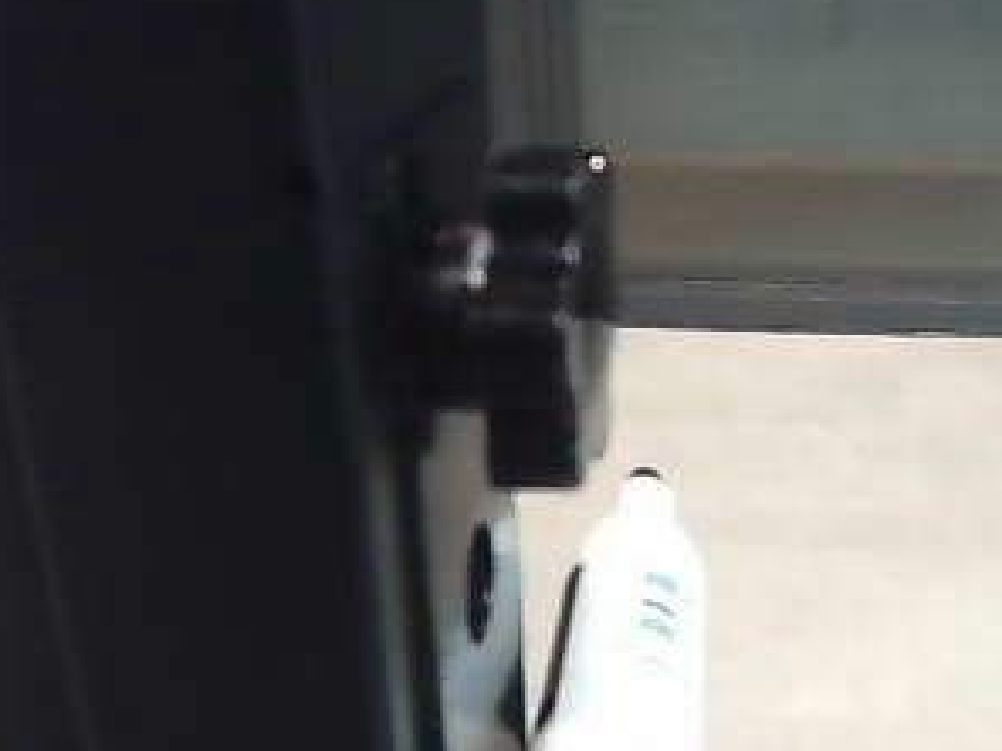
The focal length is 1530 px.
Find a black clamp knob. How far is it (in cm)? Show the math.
Position in the image: (523, 282)
Edge pixels: (523, 150), (523, 485)
Apparent span = 485 - 150 = 335 px
Real span ≈ 2.1 cm
Depth = focal length * real span / apparent span = 1530 * 2.1 / 335 = 9.6 cm
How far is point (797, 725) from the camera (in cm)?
142.7
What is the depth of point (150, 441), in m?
0.085
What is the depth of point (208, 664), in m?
0.092
